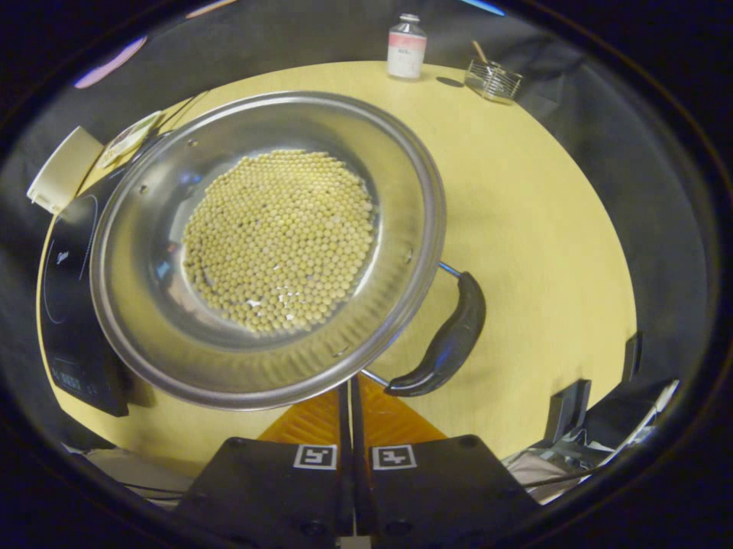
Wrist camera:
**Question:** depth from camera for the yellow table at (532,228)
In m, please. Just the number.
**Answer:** 0.204

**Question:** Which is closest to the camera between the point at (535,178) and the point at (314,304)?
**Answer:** point at (314,304)

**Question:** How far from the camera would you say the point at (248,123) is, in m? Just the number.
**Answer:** 0.177

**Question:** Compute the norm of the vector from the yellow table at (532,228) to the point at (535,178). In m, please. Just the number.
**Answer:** 0.093

